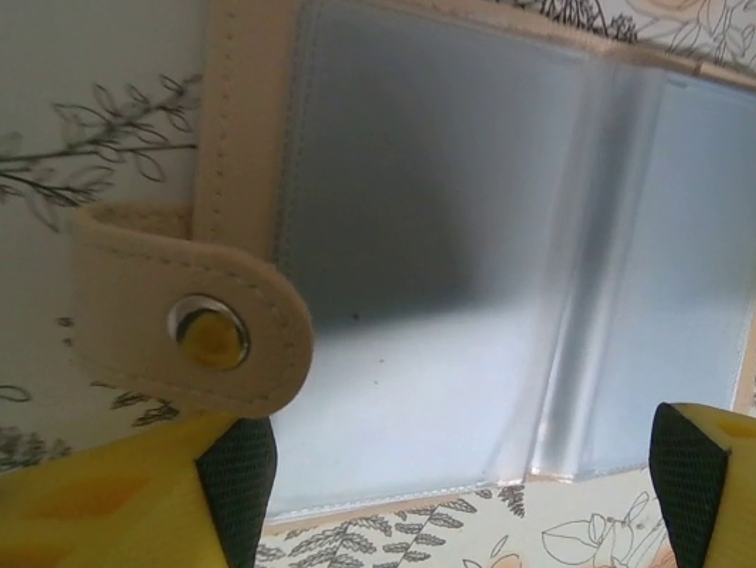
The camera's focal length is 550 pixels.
From the camera's point of view, is the metal snap or the card holder seen at (x=514, y=209) farther away?
[A] the metal snap [B] the card holder

B

How much is the width of the card holder seen at (x=514, y=209)?
[A] 10.3 centimeters [B] 15.8 centimeters [C] 24.2 centimeters [D] 37.1 centimeters

A

